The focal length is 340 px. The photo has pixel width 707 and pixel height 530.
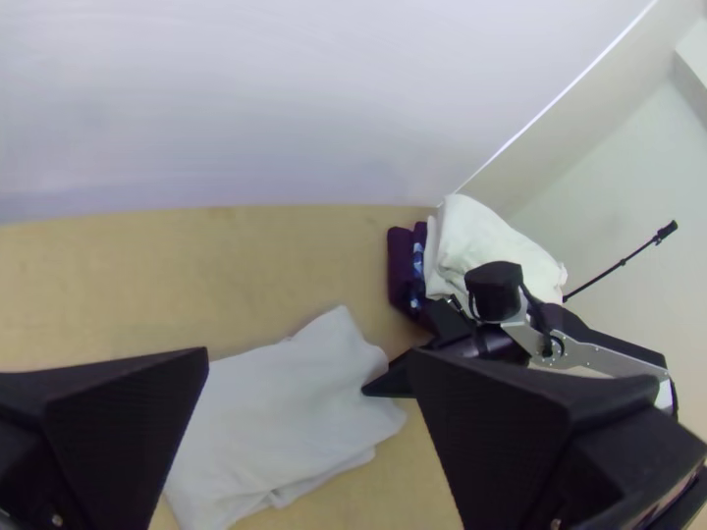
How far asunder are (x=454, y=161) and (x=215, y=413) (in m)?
0.91

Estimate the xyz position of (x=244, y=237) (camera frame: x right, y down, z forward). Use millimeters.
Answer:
(-159, -41, 475)

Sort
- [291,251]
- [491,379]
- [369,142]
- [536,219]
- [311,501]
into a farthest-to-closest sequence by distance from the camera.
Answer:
[536,219], [369,142], [291,251], [311,501], [491,379]

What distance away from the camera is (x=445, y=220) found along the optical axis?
56.8cm

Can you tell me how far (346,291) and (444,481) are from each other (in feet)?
1.18

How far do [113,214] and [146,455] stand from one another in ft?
1.38

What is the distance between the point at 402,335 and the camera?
0.56 metres

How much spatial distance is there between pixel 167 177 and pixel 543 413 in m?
0.60

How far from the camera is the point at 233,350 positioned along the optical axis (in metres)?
0.38

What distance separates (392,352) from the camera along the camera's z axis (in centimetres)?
53.0

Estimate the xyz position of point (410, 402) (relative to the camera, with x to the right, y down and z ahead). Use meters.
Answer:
(0.095, 0.215, 0.497)

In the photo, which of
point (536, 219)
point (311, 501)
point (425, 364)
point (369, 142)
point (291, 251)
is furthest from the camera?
point (536, 219)

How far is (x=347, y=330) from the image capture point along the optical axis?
1.542ft

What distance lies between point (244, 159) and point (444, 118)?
476mm

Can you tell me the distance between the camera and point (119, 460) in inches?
1.94

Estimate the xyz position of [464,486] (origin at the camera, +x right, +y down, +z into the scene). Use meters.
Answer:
(0.031, 0.056, 0.071)

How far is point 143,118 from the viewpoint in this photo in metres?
0.38

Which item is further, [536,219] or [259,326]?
[536,219]

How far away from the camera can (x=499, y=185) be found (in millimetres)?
1306

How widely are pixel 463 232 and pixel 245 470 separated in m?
0.47

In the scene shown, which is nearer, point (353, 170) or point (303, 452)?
point (303, 452)

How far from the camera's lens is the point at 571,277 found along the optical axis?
1.62 m

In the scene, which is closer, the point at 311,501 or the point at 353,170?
the point at 311,501
